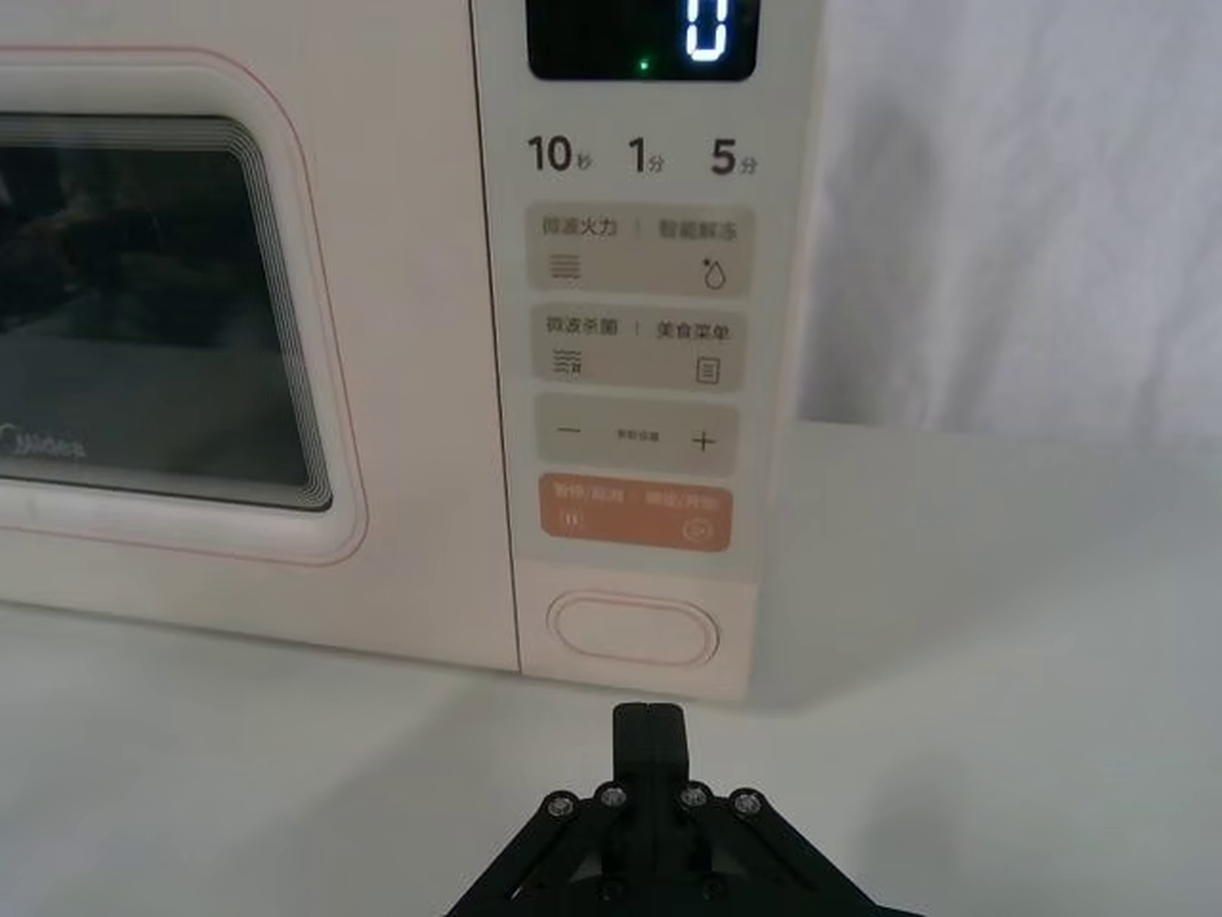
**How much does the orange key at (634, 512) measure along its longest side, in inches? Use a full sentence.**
The physical length of the orange key at (634, 512) comes to roughly 2.3 in.

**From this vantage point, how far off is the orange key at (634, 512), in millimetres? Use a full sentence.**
From where the picture was taken, the orange key at (634, 512) is about 229 mm away.

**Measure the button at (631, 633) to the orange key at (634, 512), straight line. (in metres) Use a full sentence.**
The vector from the button at (631, 633) to the orange key at (634, 512) has a length of 0.048 m.

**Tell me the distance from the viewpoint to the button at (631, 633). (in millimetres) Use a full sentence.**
The button at (631, 633) has a depth from the camera of 252 mm.

